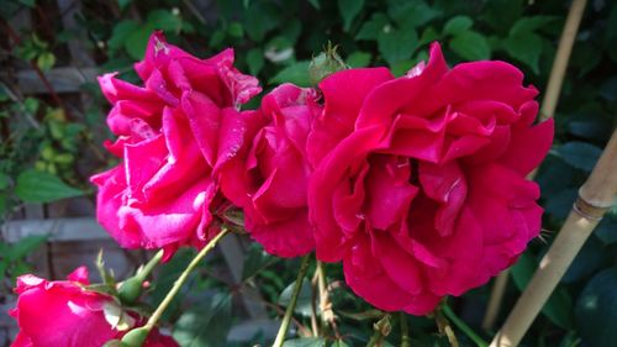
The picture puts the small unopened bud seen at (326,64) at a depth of 0.320 metres.
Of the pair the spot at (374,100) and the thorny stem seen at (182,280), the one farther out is the thorny stem seen at (182,280).
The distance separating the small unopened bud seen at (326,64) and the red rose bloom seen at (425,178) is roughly 0.059 metres.
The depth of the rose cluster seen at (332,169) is 0.286 metres.
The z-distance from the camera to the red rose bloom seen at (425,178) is 0.293 metres.
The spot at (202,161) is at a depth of 0.314 metres.
